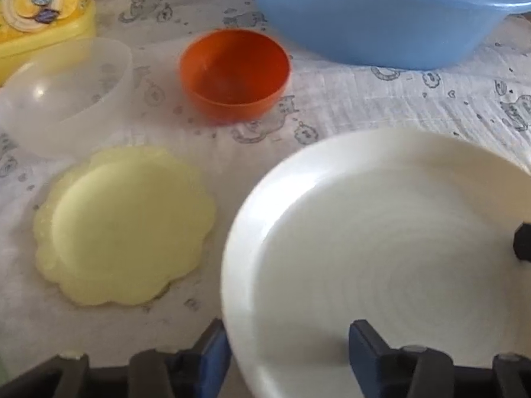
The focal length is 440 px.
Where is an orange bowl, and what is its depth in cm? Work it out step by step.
Pixel: (234, 73)
Edge pixels: (178, 76), (290, 76)
Span in the image = 290 - 178 = 112 px
True span ≈ 6.5 cm
Distance from the camera = focal length × true span / span in the image = 440 × 6.5 / 112 = 25.5 cm
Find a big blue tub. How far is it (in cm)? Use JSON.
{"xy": [343, 16], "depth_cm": 25.6}
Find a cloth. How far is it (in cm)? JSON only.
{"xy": [462, 105], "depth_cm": 28.8}
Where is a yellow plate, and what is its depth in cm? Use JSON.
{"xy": [125, 223], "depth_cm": 21.5}
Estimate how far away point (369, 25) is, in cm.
25.7
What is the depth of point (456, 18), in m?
0.24
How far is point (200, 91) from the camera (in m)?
0.26
